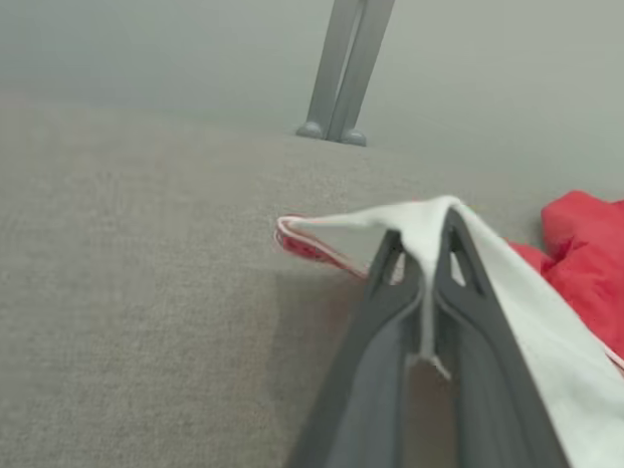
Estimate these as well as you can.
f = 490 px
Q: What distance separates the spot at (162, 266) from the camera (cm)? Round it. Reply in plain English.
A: The range from the camera to the spot at (162, 266) is 28 centimeters.
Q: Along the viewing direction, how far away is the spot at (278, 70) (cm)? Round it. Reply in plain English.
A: The distance between the lens and the spot at (278, 70) is 69 centimeters.
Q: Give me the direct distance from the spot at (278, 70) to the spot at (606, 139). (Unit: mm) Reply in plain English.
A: Measured in 3D, the distance from the spot at (278, 70) to the spot at (606, 139) is 591 millimeters.
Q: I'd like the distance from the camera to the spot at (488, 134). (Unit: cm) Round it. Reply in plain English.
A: Measured from the camera, the spot at (488, 134) is 77 centimeters away.
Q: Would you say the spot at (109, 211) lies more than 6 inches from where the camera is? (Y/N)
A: Y
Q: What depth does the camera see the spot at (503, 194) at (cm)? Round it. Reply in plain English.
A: Measured from the camera, the spot at (503, 194) is 43 centimeters away.
